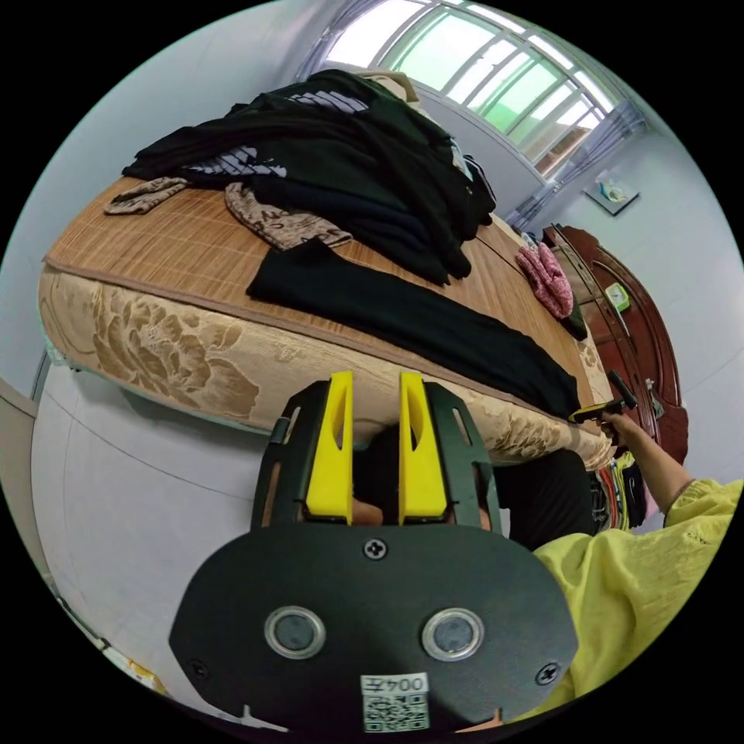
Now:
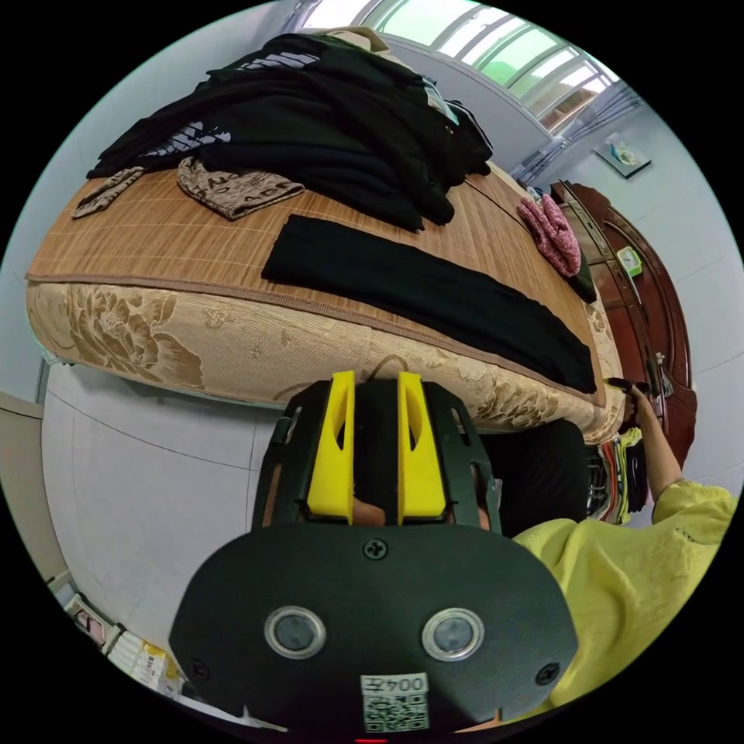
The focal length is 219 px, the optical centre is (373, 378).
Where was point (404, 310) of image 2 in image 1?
[442, 357]
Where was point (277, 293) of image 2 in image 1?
[345, 336]
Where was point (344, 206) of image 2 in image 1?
[386, 259]
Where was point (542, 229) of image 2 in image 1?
[538, 276]
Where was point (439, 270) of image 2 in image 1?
[463, 322]
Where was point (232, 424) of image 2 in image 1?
[243, 455]
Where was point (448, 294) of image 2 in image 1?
[472, 342]
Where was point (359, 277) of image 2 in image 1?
[408, 327]
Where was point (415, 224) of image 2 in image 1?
[442, 279]
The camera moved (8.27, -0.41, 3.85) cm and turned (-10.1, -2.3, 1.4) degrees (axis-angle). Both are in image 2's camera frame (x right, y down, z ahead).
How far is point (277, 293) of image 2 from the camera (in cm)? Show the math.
Same point in image 1: (345, 336)
Lens distortion: too large to triangulate
Depth by eye ≈ 22.8 cm
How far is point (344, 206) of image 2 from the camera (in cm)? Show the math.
Same point in image 1: (386, 259)
Lens distortion: too large to triangulate
Depth by eye ≈ 30.8 cm
